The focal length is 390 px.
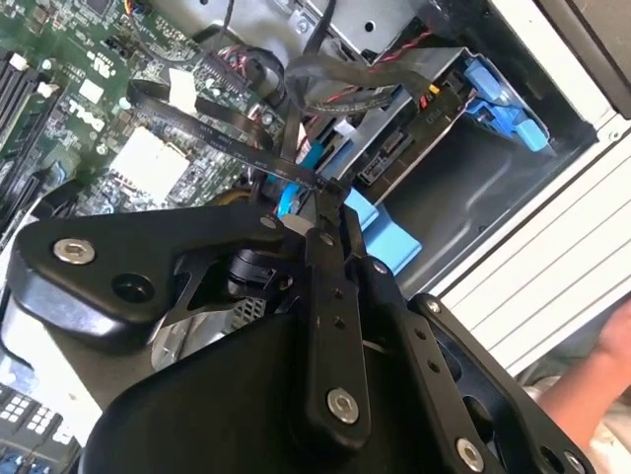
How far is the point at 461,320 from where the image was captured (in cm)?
40.8

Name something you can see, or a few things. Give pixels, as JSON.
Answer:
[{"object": "flat black wire", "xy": [206, 133]}]

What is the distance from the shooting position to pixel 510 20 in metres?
0.138

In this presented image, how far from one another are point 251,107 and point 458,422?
0.262 m

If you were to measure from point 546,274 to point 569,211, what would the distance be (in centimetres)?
6.8

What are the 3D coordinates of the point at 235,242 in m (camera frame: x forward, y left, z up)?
(0.097, 0.020, -0.002)

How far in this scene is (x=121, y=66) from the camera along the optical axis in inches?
10.65

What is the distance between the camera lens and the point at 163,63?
0.888 ft

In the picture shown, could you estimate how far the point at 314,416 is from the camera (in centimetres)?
6.0

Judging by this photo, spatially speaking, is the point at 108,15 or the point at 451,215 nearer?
the point at 451,215

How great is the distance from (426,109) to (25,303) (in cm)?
14.8

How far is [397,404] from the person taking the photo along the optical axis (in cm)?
7.8

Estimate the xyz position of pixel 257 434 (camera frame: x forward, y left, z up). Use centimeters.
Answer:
(6.1, 0.9, -3.1)

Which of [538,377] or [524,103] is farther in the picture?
[538,377]

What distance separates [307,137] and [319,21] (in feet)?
0.222

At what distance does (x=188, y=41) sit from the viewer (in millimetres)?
266

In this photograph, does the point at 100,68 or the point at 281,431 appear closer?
the point at 281,431

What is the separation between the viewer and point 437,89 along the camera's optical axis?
0.158 meters
